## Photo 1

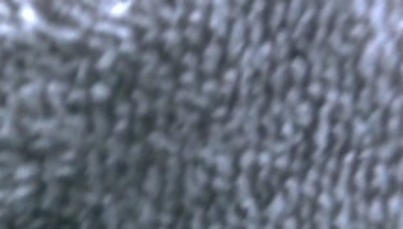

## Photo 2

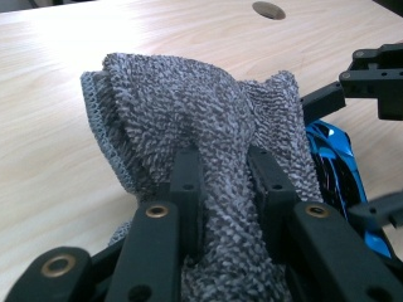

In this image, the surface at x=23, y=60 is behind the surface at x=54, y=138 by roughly 3.7 cm.
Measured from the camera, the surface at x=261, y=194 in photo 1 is 5.9 cm away.
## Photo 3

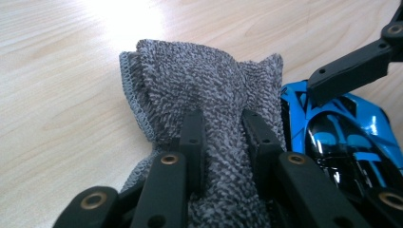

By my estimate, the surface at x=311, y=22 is 20.5 cm from the camera.
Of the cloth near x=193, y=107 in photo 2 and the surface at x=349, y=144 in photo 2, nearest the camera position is the cloth near x=193, y=107 in photo 2.
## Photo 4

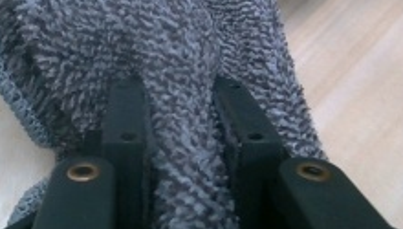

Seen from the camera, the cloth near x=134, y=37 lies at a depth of 9.0 cm.
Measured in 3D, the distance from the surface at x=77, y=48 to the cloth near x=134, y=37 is 1.3 cm.
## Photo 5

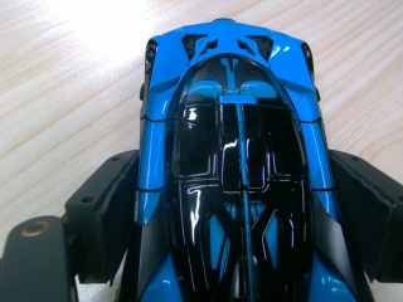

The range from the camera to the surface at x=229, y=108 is 8.0 cm.
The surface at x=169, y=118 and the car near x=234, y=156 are 2.4 cm apart.
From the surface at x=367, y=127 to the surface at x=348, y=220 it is 6.3 cm.
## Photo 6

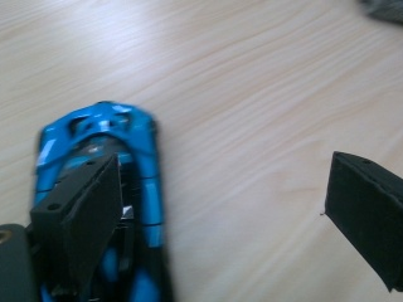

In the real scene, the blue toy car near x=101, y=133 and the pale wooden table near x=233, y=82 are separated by 11.0 cm, point to point.
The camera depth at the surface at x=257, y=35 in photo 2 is 33.6 cm.
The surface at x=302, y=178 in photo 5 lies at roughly 7.5 cm from the camera.
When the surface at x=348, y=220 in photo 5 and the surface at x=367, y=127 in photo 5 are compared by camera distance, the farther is the surface at x=367, y=127 in photo 5.
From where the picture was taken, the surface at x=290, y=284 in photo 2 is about 6.4 cm away.
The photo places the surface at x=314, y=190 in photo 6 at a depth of 17.0 cm.
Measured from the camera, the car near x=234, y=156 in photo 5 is 7.5 cm away.
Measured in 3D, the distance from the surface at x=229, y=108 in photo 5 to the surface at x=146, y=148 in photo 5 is 2.7 cm.
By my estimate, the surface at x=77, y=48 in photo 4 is 8.6 cm from the camera.
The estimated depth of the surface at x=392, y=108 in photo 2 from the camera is 19.8 cm.
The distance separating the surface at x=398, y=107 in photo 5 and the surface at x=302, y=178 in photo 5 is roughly 8.9 cm.
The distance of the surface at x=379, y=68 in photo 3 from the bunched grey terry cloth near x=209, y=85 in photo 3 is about 9.1 cm.
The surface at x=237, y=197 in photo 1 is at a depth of 5.9 cm.
